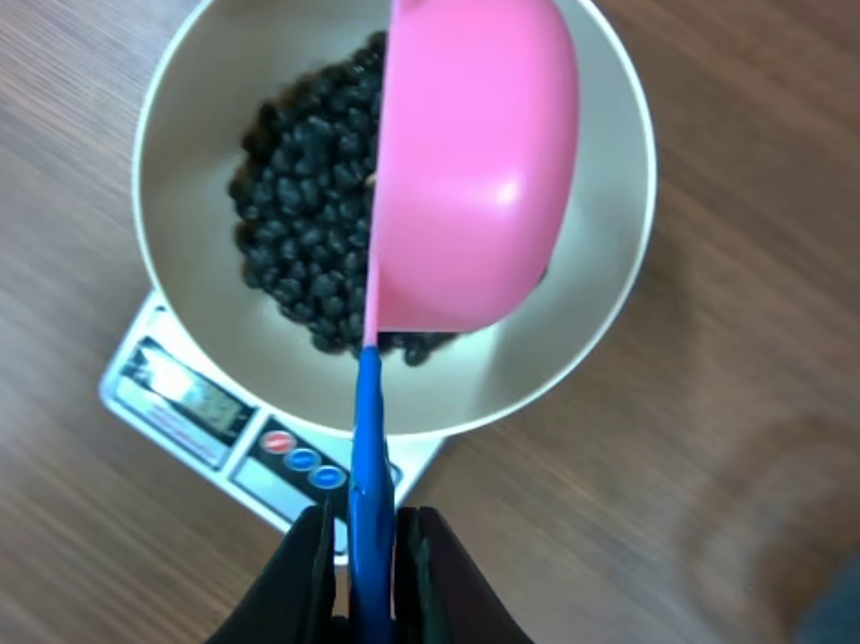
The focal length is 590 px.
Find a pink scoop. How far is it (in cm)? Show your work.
Position in the image: (479, 119)
Edge pixels: (379, 161), (572, 175)
Size in the image = sqrt((572 - 379)^2 + (175 - 161)^2) = 194 px
Physical size ≈ 3.6 cm
Distance = focal length * physical size / size in the image = 590 * 3.6 / 194 = 10.9 cm
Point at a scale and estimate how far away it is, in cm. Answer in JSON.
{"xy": [263, 457], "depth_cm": 28.4}
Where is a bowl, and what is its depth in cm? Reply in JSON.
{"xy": [256, 37], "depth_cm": 21.5}
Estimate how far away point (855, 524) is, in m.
0.279
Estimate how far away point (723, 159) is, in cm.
27.7
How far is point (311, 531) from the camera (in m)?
0.081
